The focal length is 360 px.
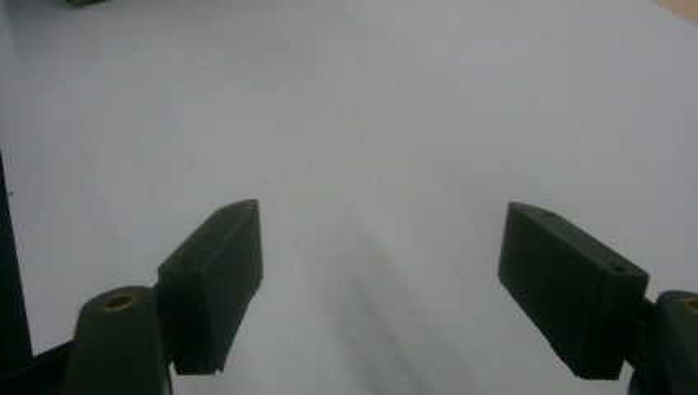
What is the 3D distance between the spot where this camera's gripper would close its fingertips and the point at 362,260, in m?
0.08

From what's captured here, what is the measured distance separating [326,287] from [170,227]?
92 millimetres

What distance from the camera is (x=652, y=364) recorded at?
6.3 cm

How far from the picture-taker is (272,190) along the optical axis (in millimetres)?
207

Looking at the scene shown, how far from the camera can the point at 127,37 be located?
0.28 m

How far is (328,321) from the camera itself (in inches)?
6.68

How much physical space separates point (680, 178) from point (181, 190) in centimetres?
29.7

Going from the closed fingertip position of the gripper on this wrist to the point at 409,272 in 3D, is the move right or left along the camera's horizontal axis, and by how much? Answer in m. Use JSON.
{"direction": "right", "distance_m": 0.022}

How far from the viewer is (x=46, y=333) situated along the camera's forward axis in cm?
16.5

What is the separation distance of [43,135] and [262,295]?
0.18 m

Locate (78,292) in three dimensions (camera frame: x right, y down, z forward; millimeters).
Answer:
(-133, 47, 175)

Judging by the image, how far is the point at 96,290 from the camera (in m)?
0.18

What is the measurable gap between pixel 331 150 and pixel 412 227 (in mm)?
70

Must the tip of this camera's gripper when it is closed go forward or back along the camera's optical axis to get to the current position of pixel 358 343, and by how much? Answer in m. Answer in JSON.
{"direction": "forward", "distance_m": 0.053}

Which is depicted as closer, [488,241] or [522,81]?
[488,241]

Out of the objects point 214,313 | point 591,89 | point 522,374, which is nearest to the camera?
point 214,313

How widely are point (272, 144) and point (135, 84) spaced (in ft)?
0.38

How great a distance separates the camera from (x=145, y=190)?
206 millimetres

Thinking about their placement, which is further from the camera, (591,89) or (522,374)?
(591,89)

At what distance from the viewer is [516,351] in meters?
0.16

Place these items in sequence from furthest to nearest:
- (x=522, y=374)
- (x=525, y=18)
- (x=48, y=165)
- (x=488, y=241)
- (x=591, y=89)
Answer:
(x=525, y=18)
(x=591, y=89)
(x=48, y=165)
(x=488, y=241)
(x=522, y=374)

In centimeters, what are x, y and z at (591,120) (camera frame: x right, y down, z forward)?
(16.3, -5.1, 23.8)

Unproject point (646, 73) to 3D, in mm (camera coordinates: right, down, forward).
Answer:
(221, -92, 263)

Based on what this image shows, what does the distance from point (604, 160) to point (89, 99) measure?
0.34m

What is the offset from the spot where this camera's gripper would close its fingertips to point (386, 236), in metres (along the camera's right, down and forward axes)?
(0.011, 0.014, 0.080)

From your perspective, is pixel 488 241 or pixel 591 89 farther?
pixel 591 89

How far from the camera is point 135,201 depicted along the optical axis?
0.20m
